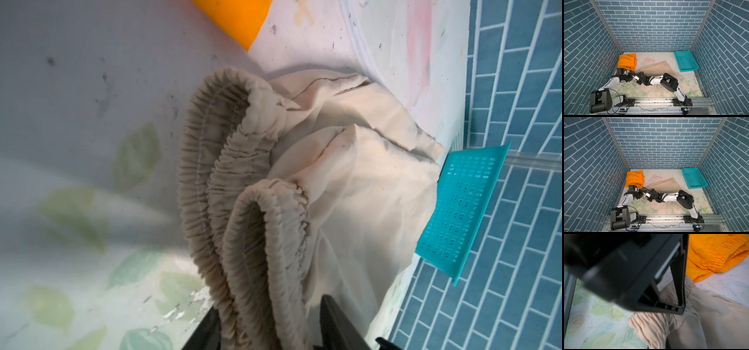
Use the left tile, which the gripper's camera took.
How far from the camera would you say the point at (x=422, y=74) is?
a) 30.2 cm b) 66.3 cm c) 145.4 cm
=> a) 30.2 cm
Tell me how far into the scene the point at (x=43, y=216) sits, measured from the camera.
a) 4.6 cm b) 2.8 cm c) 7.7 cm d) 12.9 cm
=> c) 7.7 cm
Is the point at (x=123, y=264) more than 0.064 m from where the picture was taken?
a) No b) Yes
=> b) Yes
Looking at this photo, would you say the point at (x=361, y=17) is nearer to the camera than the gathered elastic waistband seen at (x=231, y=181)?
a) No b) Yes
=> a) No
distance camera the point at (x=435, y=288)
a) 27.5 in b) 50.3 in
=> a) 27.5 in
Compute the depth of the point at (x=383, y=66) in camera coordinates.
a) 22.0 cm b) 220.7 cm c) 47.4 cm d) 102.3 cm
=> a) 22.0 cm
